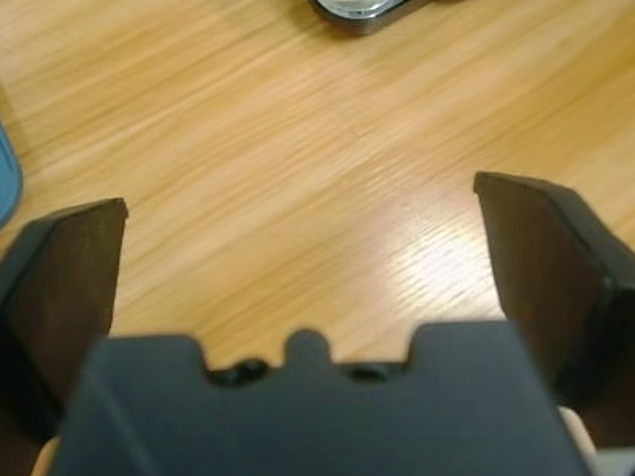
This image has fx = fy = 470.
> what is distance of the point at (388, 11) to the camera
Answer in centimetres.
29.5 cm
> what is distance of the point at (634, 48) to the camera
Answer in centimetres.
33.9 cm
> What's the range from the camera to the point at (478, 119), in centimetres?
31.5 cm
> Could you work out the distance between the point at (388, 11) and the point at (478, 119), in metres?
0.091 m
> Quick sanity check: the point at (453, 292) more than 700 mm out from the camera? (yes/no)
no
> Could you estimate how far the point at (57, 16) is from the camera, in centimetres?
28.8 cm
